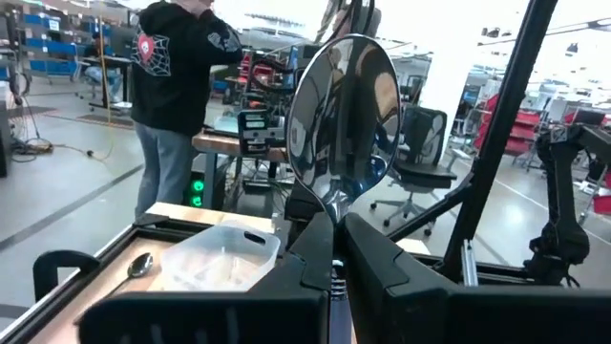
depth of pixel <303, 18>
474.5 centimetres
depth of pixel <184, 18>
133.3 centimetres
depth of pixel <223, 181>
214.6 centimetres
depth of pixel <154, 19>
132.4 centimetres
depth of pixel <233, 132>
179.9 centimetres
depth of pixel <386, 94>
11.1 centimetres
